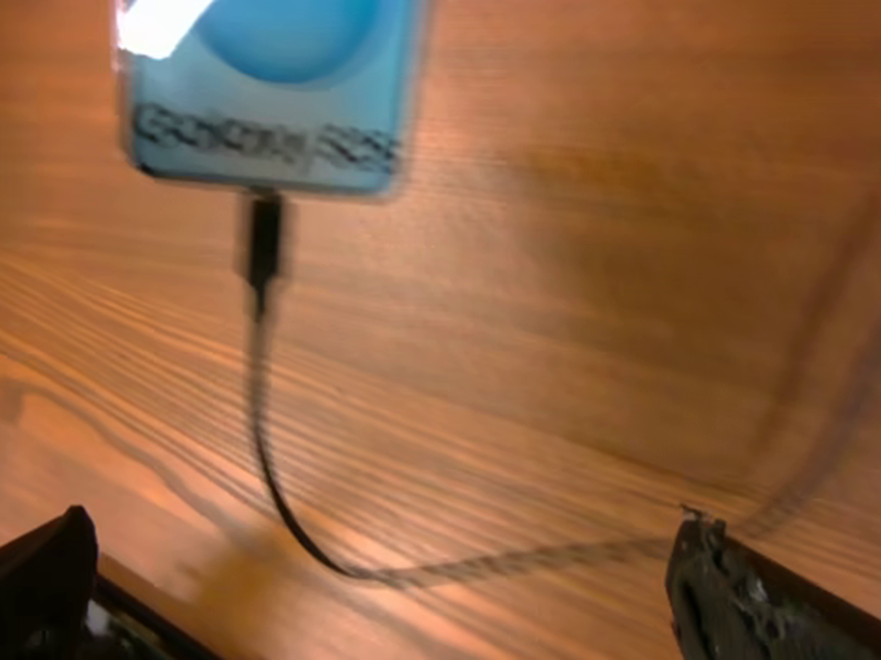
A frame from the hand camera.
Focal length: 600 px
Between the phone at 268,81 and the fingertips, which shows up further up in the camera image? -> the phone at 268,81
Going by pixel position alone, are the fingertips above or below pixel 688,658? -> above
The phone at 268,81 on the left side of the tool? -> yes
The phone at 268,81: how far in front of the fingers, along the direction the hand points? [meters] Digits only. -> 0.083
